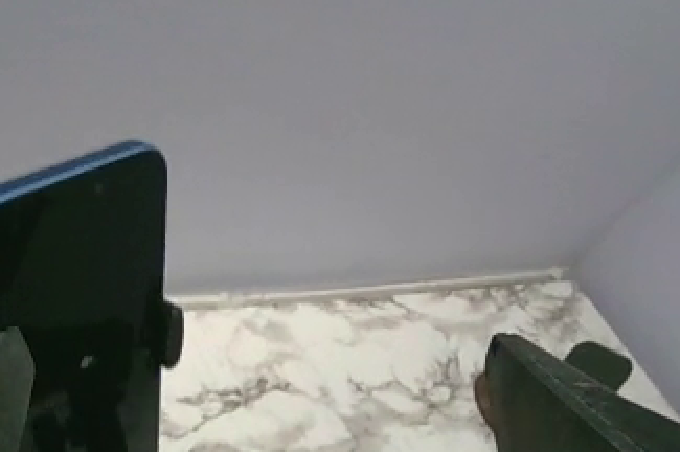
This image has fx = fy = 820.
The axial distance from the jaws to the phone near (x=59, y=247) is 0.06 meters.
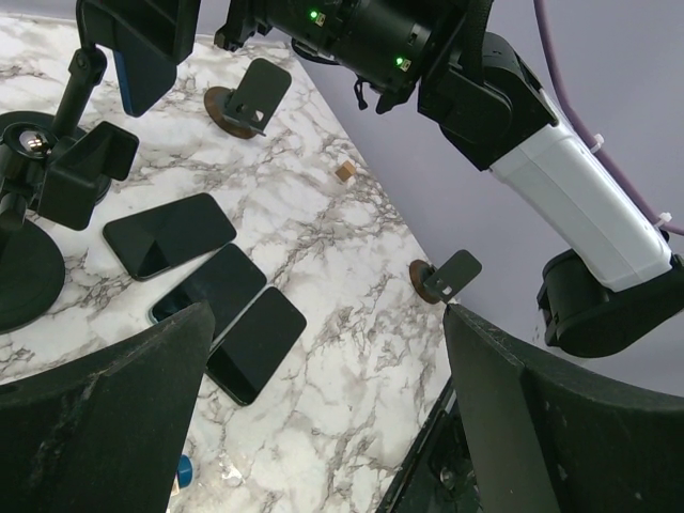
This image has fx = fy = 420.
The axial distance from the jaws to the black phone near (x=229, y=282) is 0.22 meters.
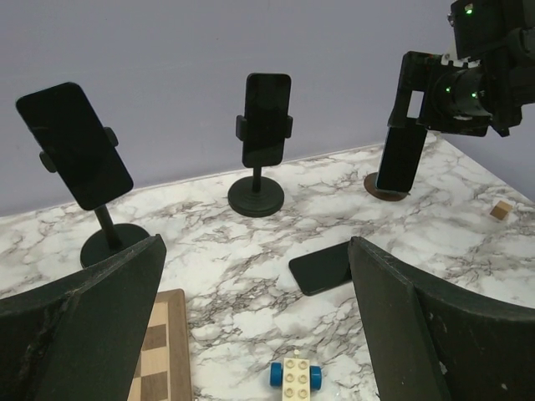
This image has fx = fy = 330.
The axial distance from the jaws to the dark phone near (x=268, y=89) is 0.36 meters.
